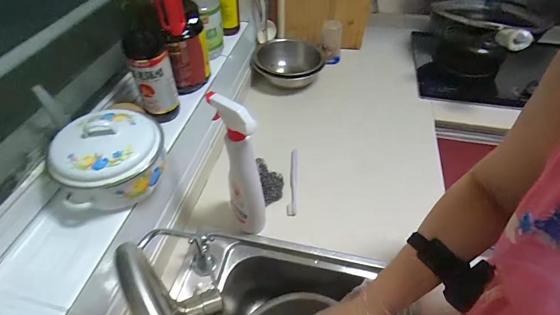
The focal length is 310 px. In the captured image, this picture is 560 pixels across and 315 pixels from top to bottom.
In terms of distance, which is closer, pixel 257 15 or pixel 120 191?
pixel 120 191

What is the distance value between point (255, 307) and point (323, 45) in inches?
32.06

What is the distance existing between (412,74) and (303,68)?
416mm

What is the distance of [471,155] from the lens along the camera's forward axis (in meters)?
0.919

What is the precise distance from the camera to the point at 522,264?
0.285 metres

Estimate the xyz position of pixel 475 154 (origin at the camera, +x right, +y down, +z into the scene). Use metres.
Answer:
(0.573, -0.009, 0.918)

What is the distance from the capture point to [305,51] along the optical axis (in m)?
1.069

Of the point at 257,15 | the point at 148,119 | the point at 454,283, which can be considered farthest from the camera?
the point at 257,15

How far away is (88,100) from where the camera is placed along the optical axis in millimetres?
606

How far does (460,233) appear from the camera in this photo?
0.445m

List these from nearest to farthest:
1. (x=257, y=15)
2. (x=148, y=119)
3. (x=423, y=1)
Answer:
(x=148, y=119) < (x=257, y=15) < (x=423, y=1)

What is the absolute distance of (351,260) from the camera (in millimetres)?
599

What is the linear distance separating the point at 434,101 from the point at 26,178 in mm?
990

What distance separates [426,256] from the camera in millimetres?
428

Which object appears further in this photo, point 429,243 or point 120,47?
point 120,47

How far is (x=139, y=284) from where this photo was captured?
23.8cm

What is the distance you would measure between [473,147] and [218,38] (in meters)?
0.778

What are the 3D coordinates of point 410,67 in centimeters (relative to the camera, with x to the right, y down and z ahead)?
(49.7, -34.2, 119.3)

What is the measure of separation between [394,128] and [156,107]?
31.68 inches

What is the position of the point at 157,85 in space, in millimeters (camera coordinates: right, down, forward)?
(-216, -128, 553)

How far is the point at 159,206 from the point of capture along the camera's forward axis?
637mm

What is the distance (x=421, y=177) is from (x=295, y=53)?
1.945 ft

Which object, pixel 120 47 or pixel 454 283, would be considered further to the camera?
pixel 120 47
